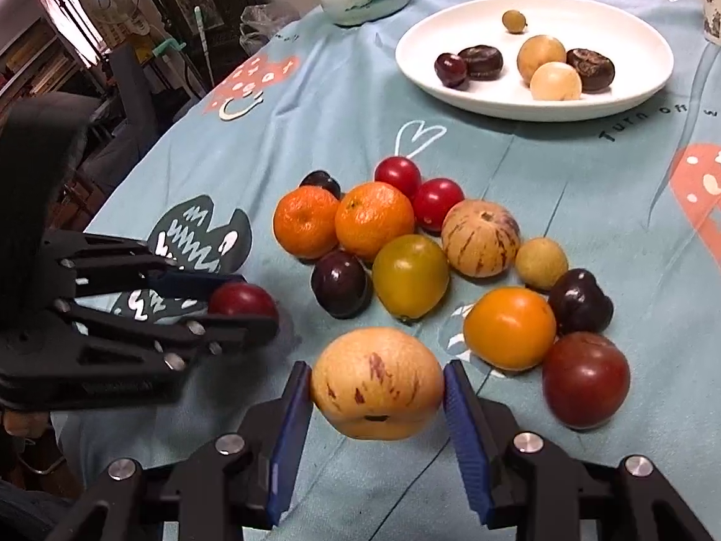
Would a 7 centimeters slot accommodate the pale yellow round fruit near 377,383 widthwise?
1) No
2) Yes
Answer: 2
Range to the dark brown fruit near 484,61?
1) 10.5 centimeters
2) 27.3 centimeters
3) 43.9 centimeters
4) 16.9 centimeters
Answer: 2
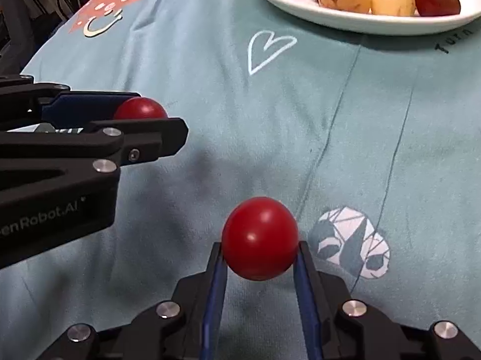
Range to the round red fruit near 259,234?
1) 14.6 centimeters
2) 7.4 centimeters
3) 10.4 centimeters
4) 5.2 centimeters
Answer: 3
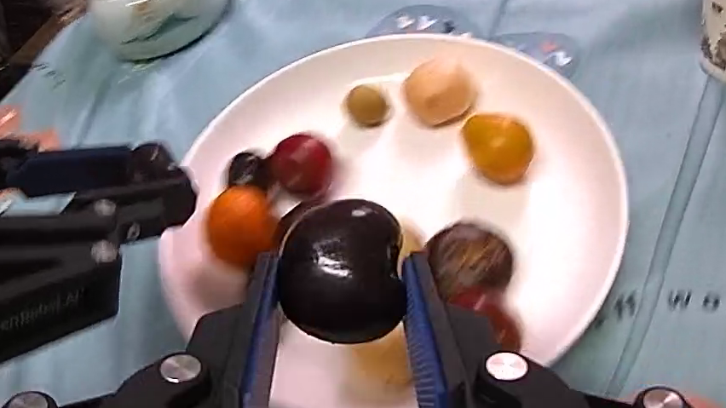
Range to the plate?
1) 17.3 centimeters
2) 26.0 centimeters
Answer: 2
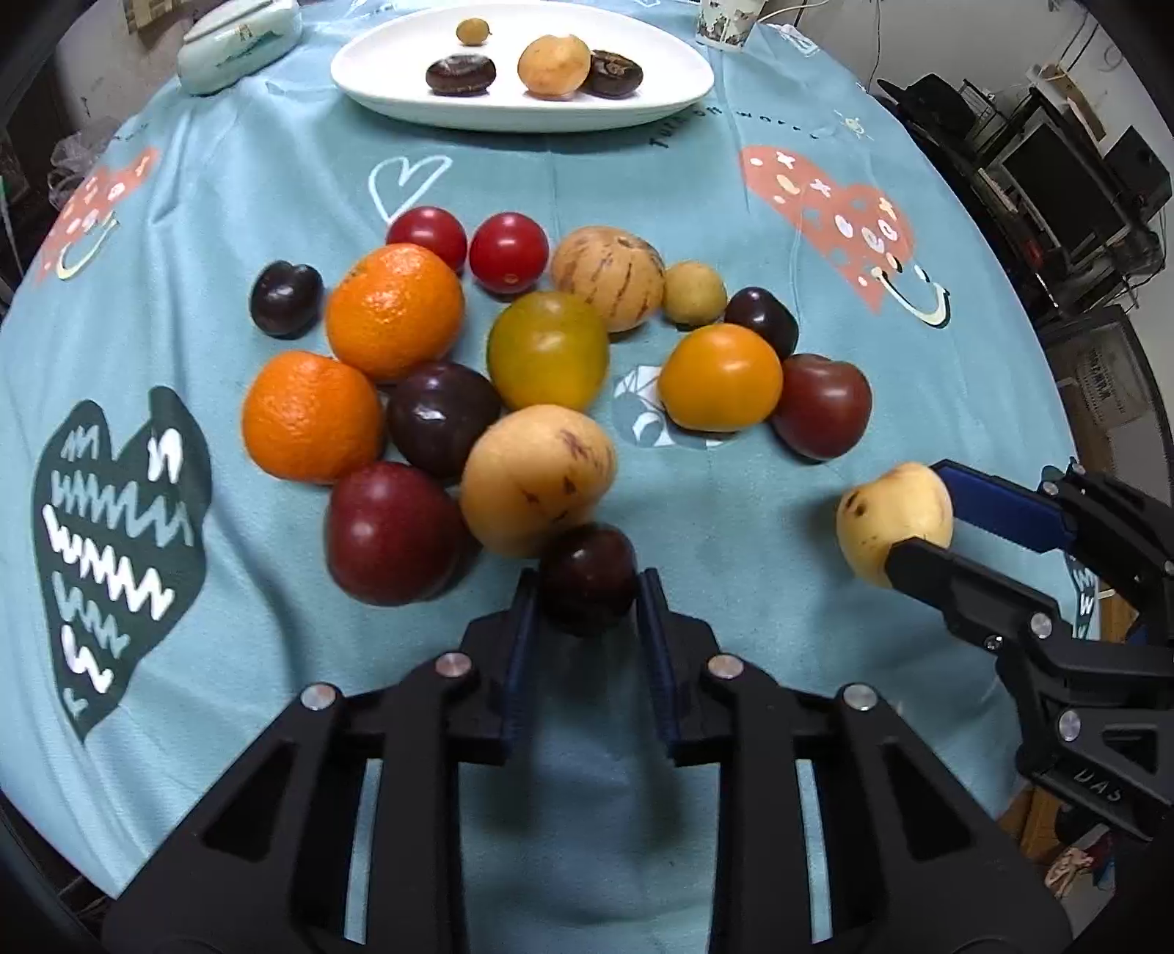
Range to the glossy round dark plum near 588,568?
1) 5.9 centimeters
2) 10.9 centimeters
Answer: 2
